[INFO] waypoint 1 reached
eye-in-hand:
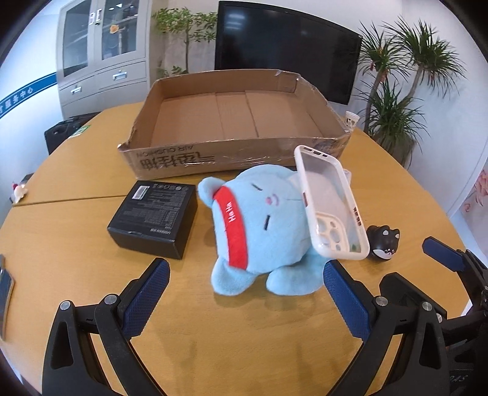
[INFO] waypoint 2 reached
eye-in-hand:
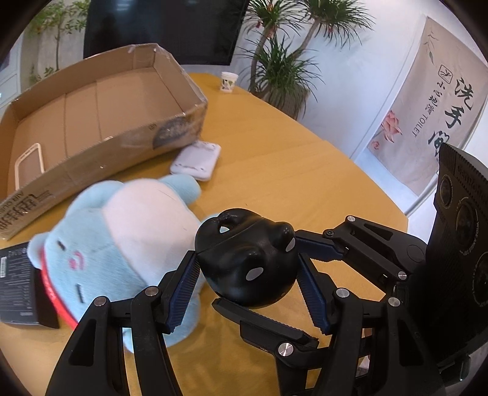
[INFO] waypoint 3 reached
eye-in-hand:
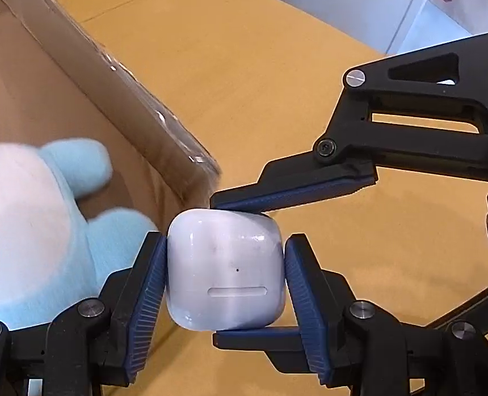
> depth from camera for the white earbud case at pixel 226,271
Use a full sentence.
Relative to the camera, the white earbud case at pixel 226,271 sits at a depth of 12.2 cm.
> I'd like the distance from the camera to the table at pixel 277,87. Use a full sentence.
Measured from the camera, the table at pixel 277,87 is 43.8 cm away.
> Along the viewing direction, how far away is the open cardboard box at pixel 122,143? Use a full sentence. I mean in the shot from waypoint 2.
In camera coordinates, the open cardboard box at pixel 122,143 has a depth of 18.9 cm.
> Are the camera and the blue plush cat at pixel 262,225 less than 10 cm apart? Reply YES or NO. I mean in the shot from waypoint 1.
NO
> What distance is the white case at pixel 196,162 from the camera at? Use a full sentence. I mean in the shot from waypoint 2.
Relative to the camera, the white case at pixel 196,162 sits at a depth of 28.1 cm.
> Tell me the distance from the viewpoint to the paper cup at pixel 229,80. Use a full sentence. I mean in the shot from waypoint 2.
The paper cup at pixel 229,80 has a depth from the camera of 61.8 cm.
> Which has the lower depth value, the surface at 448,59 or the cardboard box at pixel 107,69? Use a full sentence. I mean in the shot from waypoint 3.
Measured from the camera, the closer of the surface at 448,59 and the cardboard box at pixel 107,69 is the surface at 448,59.
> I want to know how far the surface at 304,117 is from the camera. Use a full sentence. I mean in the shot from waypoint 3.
The picture puts the surface at 304,117 at a depth of 41.6 cm.
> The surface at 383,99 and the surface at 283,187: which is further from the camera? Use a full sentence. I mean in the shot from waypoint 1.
Between the surface at 383,99 and the surface at 283,187, the one lying at greater depth is the surface at 383,99.
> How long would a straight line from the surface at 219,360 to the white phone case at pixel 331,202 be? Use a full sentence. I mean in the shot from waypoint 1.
The distance of the surface at 219,360 from the white phone case at pixel 331,202 is about 20.7 cm.
